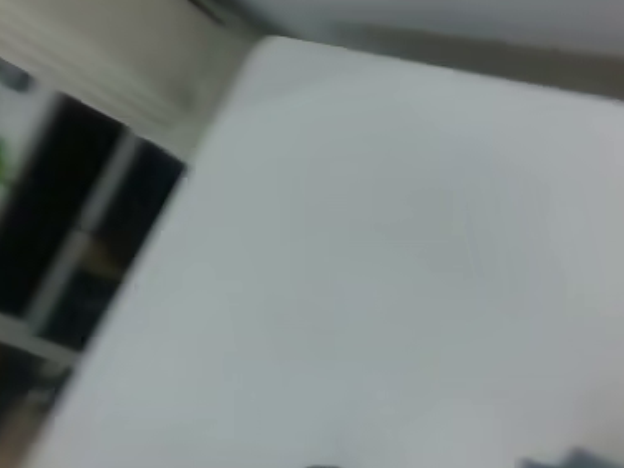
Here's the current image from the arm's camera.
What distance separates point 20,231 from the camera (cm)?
176.3 centimetres

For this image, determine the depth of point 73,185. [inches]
70.7 inches

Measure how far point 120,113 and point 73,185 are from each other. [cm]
83.9 centimetres

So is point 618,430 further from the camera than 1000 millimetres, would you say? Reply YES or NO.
NO

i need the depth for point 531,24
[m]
0.670 metres

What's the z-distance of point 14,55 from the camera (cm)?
91.1 centimetres

